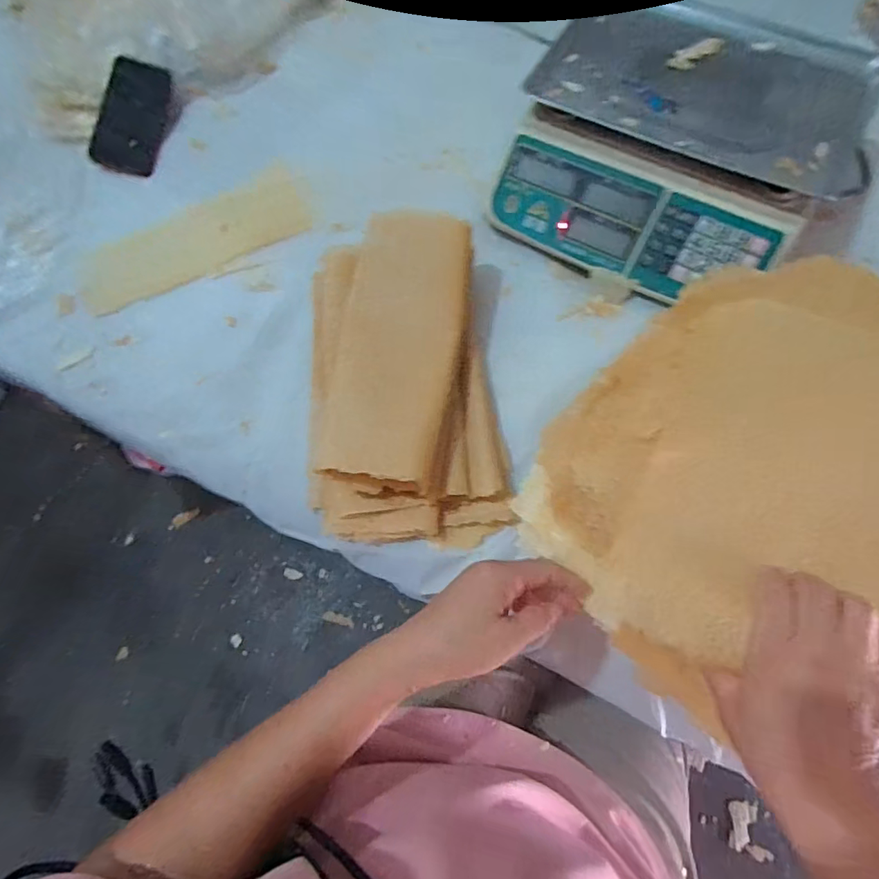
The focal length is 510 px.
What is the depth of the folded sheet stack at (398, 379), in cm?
52.4
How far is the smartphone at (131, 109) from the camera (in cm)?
70.0
